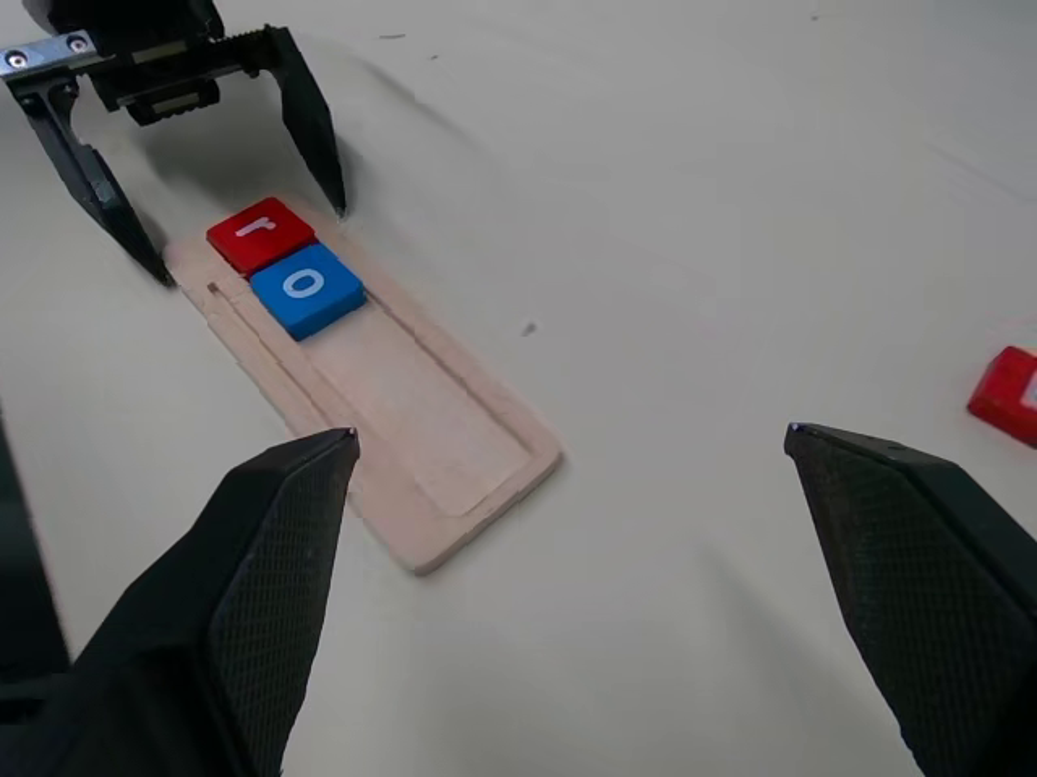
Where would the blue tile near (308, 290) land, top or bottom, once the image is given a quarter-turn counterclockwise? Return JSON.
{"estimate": "bottom"}

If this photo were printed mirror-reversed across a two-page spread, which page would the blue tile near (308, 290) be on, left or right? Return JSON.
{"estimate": "right"}

